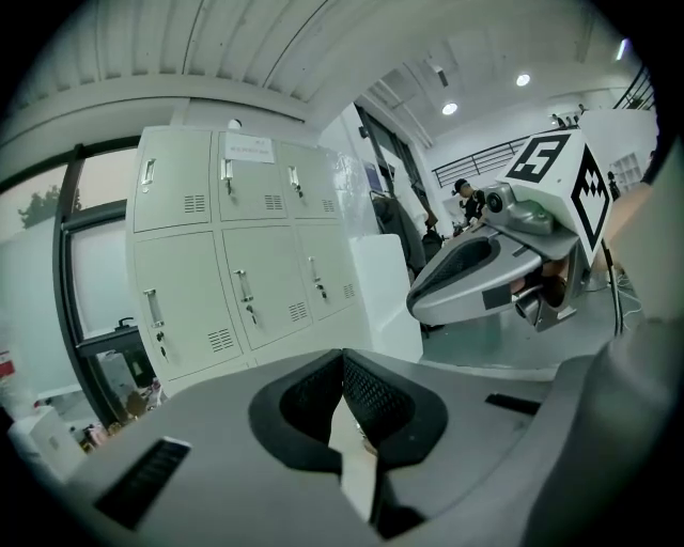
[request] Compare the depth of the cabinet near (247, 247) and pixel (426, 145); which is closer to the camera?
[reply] The cabinet near (247, 247).
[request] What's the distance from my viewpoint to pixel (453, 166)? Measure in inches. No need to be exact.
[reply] About 183 inches.
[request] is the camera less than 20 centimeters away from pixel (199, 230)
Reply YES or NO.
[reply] NO.
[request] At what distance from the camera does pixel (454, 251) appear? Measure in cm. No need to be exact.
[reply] About 14 centimeters.
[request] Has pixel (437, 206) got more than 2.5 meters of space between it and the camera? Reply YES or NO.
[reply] YES.
